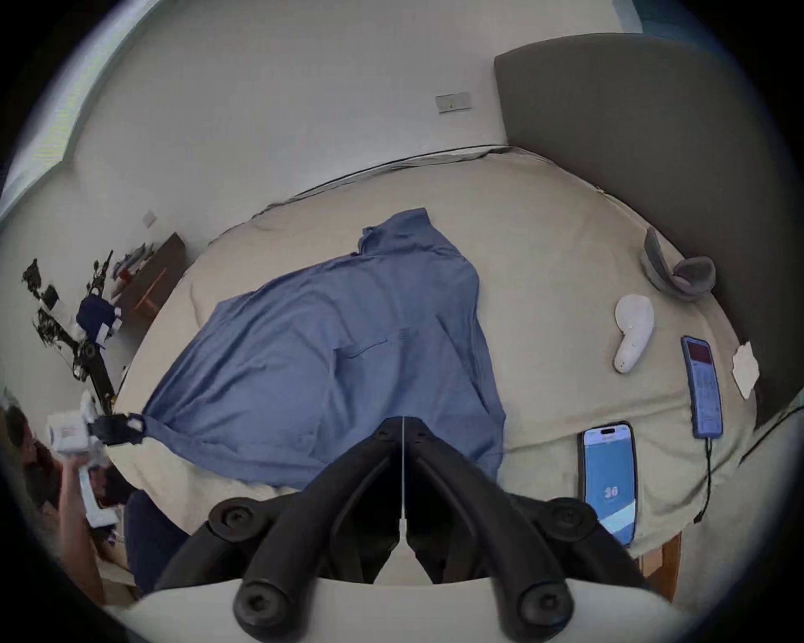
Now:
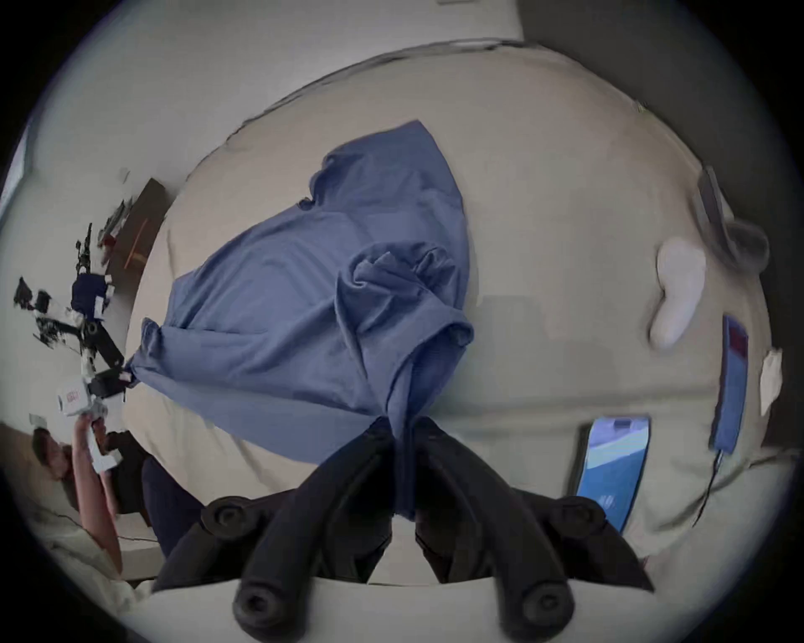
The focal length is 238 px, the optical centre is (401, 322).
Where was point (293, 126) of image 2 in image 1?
[322, 220]
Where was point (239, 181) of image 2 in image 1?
[271, 261]
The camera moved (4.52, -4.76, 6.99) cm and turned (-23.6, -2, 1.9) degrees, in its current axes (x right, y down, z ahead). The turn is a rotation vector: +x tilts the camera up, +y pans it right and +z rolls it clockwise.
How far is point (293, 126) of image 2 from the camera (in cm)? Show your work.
Same point in image 1: (322, 220)
Lens distortion: too large to triangulate
Depth ≈ 48.1 cm
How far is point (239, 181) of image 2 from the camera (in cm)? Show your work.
Same point in image 1: (271, 261)
Lens distortion: too large to triangulate
Depth ≈ 46.7 cm
